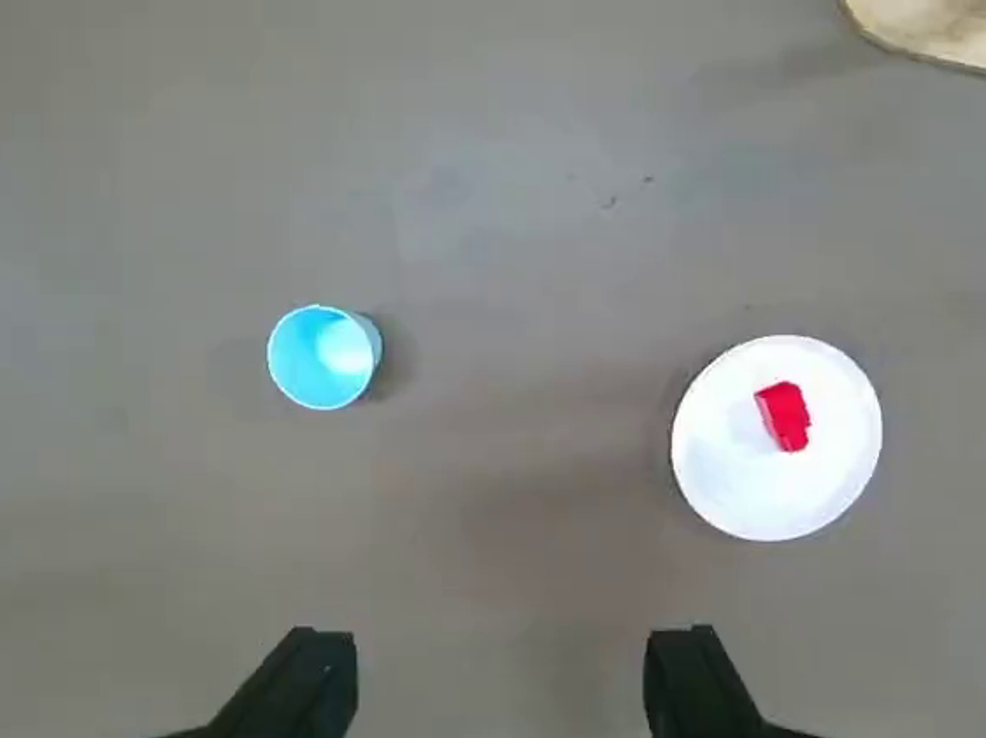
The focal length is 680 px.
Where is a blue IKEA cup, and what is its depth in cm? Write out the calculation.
Position in the image: (323, 349)
Edge pixels: (305, 407), (338, 309)
Span in the image = √((338 − 305)² + (407 − 309)²) = 103 px
True span ≈ 8.3 cm
Depth = focal length × true span / span in the image = 680 × 8.3 / 103 = 54.8 cm
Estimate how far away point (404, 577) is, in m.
0.63
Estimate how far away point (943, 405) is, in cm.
60.2
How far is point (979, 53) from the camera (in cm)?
53.5
